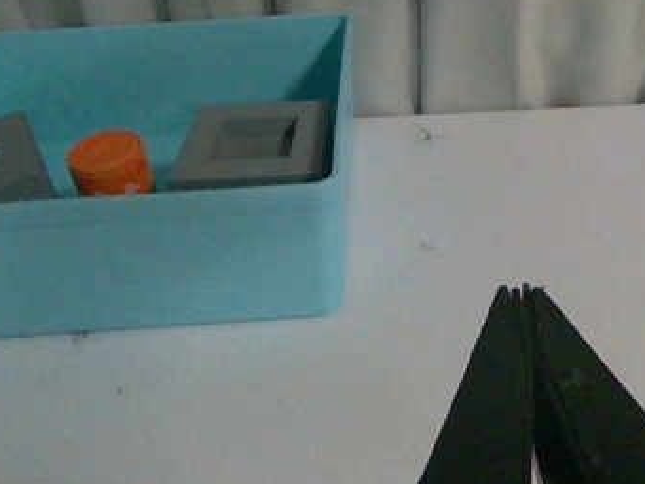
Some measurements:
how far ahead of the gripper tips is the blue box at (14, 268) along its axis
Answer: About 24.3 cm.
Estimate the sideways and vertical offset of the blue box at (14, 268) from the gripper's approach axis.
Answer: The sideways and vertical offset from the gripper's axis to the blue box at (14, 268) is 23.7 cm to the left and 20.1 cm down.
